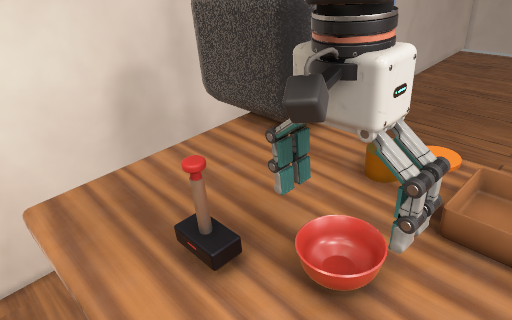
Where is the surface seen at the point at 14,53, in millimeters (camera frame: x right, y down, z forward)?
(-815, -360, 1258)

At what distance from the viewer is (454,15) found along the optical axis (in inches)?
143.33

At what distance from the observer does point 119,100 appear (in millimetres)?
1564

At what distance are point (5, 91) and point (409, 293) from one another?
4.552 feet

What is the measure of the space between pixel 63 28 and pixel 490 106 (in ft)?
9.129

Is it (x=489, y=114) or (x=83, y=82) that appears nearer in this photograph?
(x=83, y=82)

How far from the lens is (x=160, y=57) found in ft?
5.352

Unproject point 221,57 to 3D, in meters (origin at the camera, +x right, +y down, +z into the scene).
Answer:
(-0.084, -0.249, 0.903)

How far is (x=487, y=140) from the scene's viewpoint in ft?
7.540

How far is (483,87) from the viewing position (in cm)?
306.1

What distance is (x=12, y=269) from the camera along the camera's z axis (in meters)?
1.481

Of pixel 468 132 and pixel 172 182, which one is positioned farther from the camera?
pixel 468 132

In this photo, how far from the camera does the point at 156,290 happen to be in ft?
1.568

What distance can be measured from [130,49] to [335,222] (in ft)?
4.310

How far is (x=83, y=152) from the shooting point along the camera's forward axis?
1.529 metres

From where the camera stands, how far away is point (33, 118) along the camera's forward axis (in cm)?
136.1

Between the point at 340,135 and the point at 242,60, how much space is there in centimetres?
27.9

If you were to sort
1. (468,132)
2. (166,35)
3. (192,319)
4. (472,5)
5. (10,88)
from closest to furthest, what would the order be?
(192,319) → (10,88) → (166,35) → (468,132) → (472,5)

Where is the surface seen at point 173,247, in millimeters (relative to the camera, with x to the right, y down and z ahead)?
(-121, 128, 545)

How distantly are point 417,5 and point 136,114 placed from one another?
257.6cm

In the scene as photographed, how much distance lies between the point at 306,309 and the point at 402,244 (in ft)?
0.596

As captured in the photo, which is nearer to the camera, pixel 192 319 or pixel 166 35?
pixel 192 319

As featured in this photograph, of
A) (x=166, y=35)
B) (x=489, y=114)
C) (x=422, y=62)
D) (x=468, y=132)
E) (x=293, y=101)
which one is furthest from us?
(x=422, y=62)
